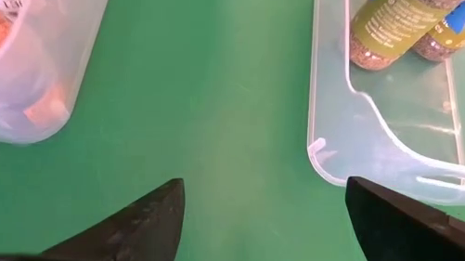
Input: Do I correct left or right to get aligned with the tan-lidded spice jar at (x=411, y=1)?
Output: Right.
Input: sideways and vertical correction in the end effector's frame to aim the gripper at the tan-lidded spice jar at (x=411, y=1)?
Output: Right 9.0 cm / up 7.2 cm.
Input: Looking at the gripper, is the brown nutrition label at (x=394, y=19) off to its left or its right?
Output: Right.
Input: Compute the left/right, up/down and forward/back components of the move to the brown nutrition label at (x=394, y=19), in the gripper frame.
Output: Right 8.8 cm / up 6.3 cm / forward 10.2 cm.
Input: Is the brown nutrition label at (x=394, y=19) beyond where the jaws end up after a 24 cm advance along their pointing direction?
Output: No.
